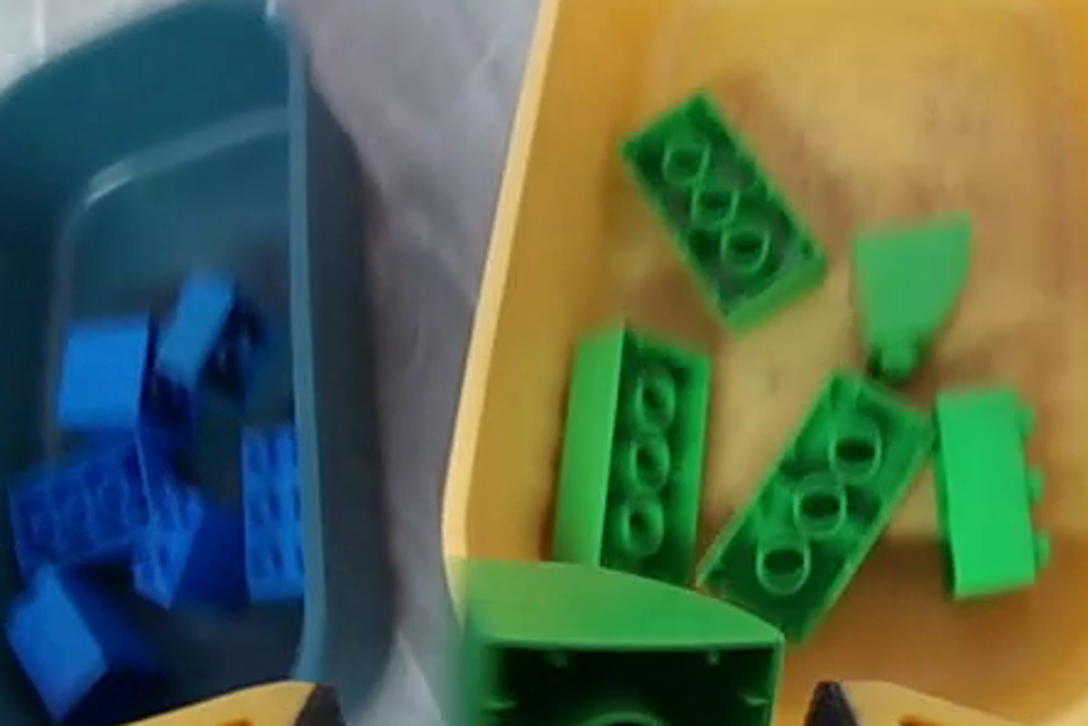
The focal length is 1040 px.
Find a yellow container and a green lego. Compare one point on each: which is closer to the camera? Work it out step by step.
Yellow container: at (917, 1), depth ≈ 31.1 cm
Green lego: at (746, 244), depth ≈ 27.7 cm
Depths: 27.7 < 31.1
Closer: green lego
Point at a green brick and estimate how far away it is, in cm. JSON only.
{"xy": [822, 508], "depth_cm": 23.7}
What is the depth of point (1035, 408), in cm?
25.0
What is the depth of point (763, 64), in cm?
31.9
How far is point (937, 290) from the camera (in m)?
0.242
